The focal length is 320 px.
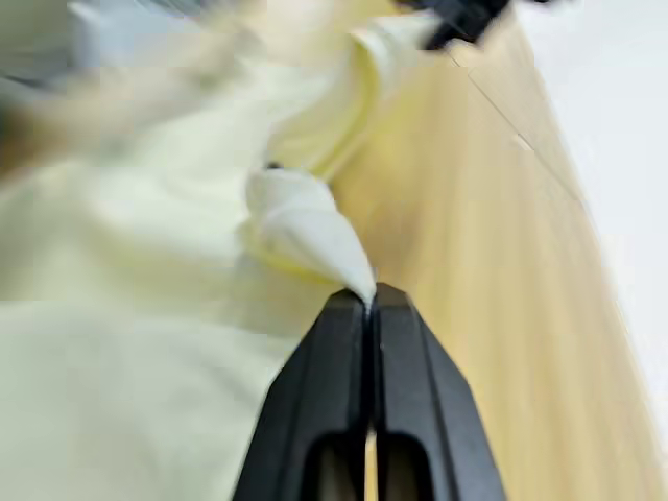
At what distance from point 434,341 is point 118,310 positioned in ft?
0.619

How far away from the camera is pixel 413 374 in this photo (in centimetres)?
6.2

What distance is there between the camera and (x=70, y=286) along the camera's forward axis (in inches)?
7.02

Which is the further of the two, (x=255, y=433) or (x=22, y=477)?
(x=22, y=477)

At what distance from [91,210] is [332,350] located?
20.6 cm

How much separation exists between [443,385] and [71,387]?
194 mm

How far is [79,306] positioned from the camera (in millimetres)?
177

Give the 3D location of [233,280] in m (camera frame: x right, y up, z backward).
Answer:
(-0.072, -0.008, -0.211)

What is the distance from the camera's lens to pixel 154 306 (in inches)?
7.50

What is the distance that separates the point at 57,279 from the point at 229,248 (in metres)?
0.093

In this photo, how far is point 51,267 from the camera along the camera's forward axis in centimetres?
17.7

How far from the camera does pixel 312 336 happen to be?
0.226ft

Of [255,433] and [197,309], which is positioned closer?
[255,433]

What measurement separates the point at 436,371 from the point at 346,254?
0.040m

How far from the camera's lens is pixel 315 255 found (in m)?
0.091

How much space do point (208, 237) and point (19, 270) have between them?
0.324ft

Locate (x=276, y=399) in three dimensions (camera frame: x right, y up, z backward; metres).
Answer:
(-0.013, -0.025, -0.061)

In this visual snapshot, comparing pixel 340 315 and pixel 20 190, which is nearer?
pixel 340 315

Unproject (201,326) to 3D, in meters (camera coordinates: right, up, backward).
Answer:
(-0.087, -0.036, -0.196)

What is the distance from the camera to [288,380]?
63mm

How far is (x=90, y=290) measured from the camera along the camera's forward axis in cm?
18.1
